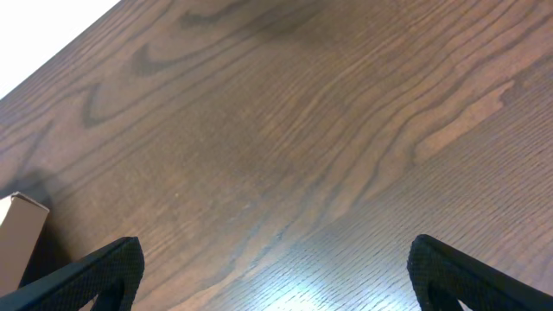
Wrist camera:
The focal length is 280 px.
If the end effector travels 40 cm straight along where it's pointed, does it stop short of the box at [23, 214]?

No

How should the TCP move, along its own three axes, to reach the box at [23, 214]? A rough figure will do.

Left 27 cm, down 11 cm and forward 17 cm

